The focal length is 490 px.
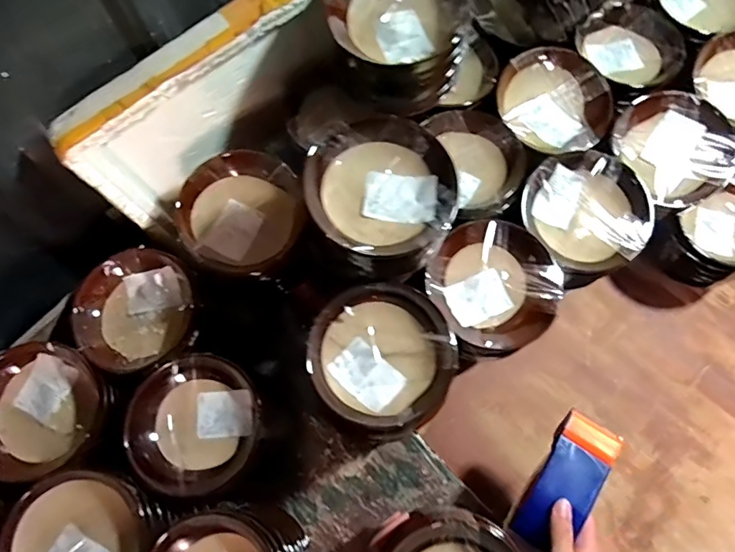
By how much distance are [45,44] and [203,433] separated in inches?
16.34

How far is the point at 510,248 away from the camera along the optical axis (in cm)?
53.8

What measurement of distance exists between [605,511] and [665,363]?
0.23m

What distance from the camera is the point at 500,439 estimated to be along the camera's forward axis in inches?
27.56

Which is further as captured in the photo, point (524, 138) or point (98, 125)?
point (524, 138)

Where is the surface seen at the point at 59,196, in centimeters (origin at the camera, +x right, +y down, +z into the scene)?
(-35.9, -9.2, 56.8)

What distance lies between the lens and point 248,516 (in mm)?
479

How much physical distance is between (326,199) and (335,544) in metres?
0.46

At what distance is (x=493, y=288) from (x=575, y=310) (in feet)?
0.90

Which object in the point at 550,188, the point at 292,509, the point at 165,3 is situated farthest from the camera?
the point at 292,509

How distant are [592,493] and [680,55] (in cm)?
55.6

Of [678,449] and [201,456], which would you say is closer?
[201,456]

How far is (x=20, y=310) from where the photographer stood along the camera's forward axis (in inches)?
26.32

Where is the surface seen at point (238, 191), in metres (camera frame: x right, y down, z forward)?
(-0.153, -0.100, 0.577)

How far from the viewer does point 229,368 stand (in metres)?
0.53

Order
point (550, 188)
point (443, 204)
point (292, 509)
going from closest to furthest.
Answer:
1. point (443, 204)
2. point (550, 188)
3. point (292, 509)

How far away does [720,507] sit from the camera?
0.66 m

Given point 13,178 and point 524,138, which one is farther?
point 524,138

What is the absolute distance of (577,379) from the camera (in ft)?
2.38

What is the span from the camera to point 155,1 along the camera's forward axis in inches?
18.84

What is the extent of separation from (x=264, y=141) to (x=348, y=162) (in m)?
0.23

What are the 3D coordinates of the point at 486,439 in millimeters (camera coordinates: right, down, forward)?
(172, 235, 704)

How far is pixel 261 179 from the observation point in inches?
22.69
